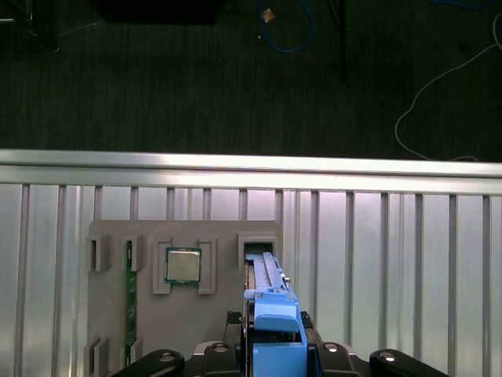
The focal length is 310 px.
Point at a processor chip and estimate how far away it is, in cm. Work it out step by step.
Pixel: (182, 259)
Endpoints: (182, 248), (182, 283)
Span in pixels = 283 - 248 = 35 px
Actual span ≈ 3.5 cm
Distance = focal length * actual span / span in pixels = 310 * 3.5 / 35 = 31.0 cm
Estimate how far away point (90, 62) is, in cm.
115.3
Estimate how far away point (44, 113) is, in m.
1.15
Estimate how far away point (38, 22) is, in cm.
115.0
